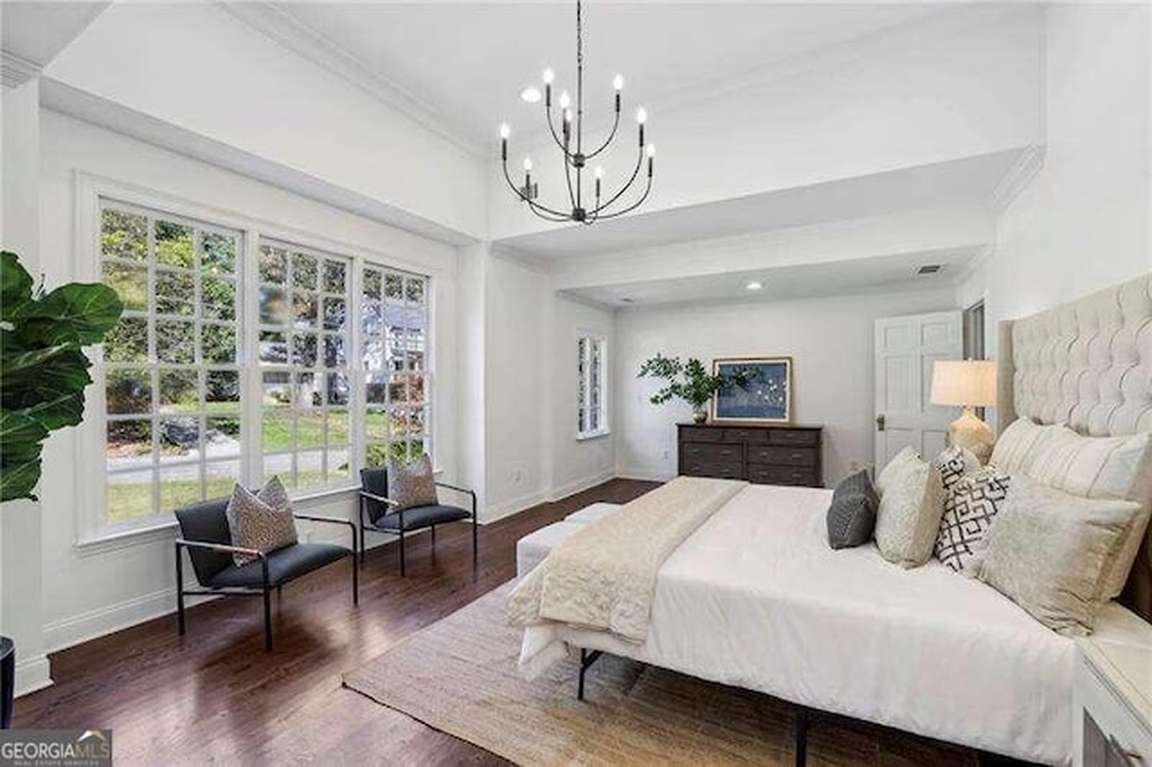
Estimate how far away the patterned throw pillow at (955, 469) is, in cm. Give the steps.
Endpoints: (974, 455), (942, 488)
True size ~ 19.7 cm
Size in the image = sqrt((974 - 942)**2 + (488 - 455)**2) = 46 px
Focal length ~ 510 px
Depth = focal length * true size / size in the image = 510 * 19.7 / 46 = 218.4 cm
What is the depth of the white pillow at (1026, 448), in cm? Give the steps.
Endpoints: (1002, 472), (1056, 425)
True size ~ 32.1 cm
Size in the image = sqrt((1056 - 1002)**2 + (472 - 425)**2) = 72 px
Depth = focal length * true size / size in the image = 510 * 32.1 / 72 = 227.4 cm
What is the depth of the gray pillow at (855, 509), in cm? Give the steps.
Endpoints: (860, 470), (847, 548)
True size ~ 33.4 cm
Size in the image = sqrt((860 - 847)**2 + (548 - 470)**2) = 79 px
Depth = focal length * true size / size in the image = 510 * 33.4 / 79 = 215.6 cm
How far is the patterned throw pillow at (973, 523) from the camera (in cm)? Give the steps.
Endpoints: (977, 470), (962, 572)
True size ~ 38.3 cm
Size in the image = sqrt((977 - 962)**2 + (572 - 470)**2) = 103 px
Depth = focal length * true size / size in the image = 510 * 38.3 / 103 = 189.6 cm
